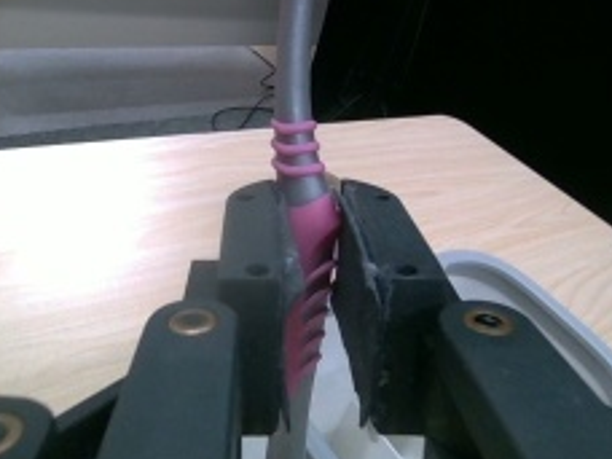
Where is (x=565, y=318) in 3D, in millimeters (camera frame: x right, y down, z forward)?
(86, 29, 206)

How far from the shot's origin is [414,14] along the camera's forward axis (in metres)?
1.350

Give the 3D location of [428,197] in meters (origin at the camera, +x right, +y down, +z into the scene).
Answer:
(0.097, -0.026, 0.477)

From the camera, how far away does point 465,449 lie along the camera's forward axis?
7.2cm

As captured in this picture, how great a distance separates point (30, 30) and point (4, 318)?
123.6 centimetres

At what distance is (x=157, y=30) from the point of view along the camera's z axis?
58.44 inches

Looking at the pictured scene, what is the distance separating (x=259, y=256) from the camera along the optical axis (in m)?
0.083

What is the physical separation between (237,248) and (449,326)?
0.102 ft

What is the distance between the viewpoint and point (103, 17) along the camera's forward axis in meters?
1.367

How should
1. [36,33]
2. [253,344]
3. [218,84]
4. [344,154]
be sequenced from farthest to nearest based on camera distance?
[218,84] > [36,33] > [344,154] > [253,344]

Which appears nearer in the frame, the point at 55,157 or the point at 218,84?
the point at 55,157

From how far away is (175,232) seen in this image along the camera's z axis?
0.352 m

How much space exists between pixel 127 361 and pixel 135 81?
1547 millimetres

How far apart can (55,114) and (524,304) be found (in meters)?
1.596

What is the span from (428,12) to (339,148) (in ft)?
3.402

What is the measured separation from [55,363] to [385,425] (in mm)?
215

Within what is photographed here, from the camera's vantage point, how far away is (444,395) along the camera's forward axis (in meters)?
0.076

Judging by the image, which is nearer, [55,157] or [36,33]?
[55,157]

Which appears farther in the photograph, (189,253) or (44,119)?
(44,119)

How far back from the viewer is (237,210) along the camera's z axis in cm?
9.6

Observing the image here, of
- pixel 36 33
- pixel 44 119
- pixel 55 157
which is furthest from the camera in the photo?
pixel 44 119

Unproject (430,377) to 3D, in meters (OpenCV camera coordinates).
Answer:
(0.016, 0.019, 0.080)

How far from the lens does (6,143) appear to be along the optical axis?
1.385 m
